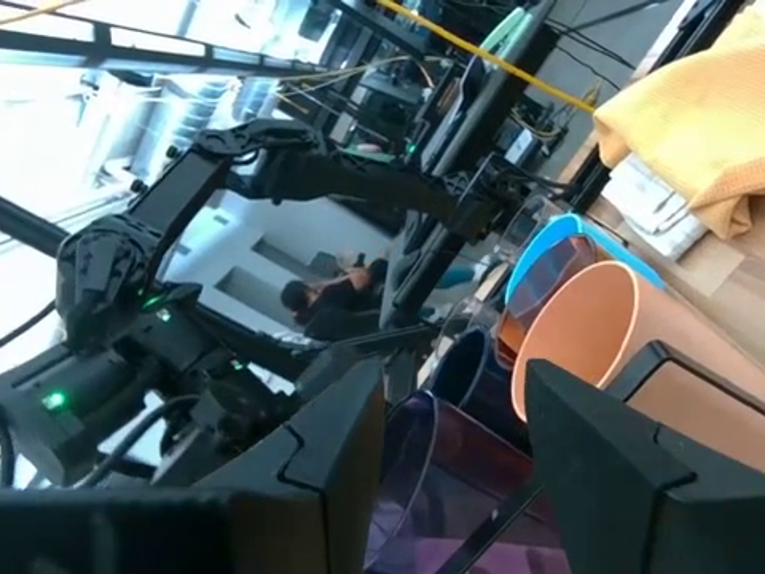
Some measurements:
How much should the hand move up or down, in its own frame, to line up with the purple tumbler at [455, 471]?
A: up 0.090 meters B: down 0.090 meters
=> B
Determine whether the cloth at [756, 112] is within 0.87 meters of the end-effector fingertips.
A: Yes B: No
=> A
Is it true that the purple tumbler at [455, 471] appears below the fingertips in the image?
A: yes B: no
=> A
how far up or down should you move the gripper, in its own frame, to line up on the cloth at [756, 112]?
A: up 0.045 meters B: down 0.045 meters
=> A
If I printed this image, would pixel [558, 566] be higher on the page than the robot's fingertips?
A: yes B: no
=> B
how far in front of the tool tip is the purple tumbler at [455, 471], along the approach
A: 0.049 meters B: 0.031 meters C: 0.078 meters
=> C
